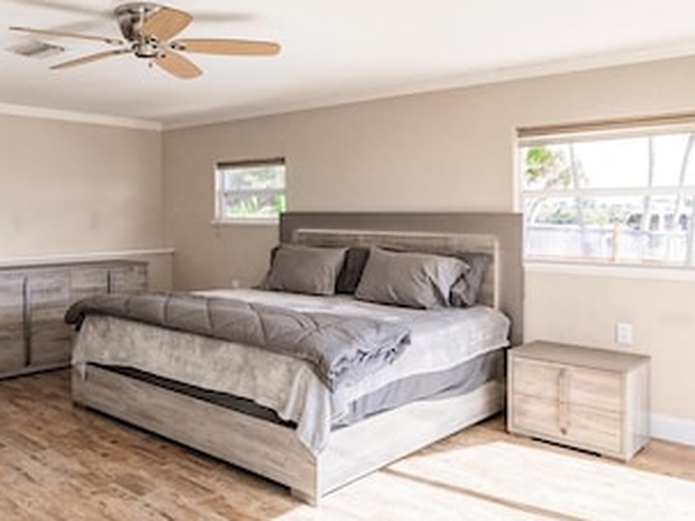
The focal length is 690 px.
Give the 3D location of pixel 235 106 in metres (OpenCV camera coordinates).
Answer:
(-1.00, -1.35, 5.96)

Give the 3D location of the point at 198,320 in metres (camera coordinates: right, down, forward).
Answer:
(-0.80, 0.31, 3.61)

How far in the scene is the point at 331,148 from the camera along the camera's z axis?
5708 millimetres

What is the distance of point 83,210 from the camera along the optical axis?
20.3ft

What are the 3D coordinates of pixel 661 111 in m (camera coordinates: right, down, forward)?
(1.74, -0.87, 4.36)

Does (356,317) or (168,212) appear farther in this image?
(168,212)

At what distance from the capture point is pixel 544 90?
15.5ft

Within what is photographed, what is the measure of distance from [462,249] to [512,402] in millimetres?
1106

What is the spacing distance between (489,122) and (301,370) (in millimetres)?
2537

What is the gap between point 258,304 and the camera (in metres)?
4.23

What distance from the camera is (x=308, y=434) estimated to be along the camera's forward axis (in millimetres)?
3117

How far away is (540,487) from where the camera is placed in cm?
363

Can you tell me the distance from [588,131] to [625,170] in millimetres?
317

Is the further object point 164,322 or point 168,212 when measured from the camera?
point 168,212

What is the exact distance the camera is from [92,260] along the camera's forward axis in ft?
19.2

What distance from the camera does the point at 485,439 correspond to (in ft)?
14.2

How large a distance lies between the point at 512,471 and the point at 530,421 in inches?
23.5

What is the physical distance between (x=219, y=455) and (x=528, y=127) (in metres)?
2.89

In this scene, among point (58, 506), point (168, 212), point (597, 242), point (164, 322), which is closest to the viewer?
point (58, 506)

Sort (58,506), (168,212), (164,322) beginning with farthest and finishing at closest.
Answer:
1. (168,212)
2. (164,322)
3. (58,506)

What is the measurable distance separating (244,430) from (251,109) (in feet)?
11.2

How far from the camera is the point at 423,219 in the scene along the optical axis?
5211 mm

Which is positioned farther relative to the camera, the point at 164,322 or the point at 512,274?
the point at 512,274
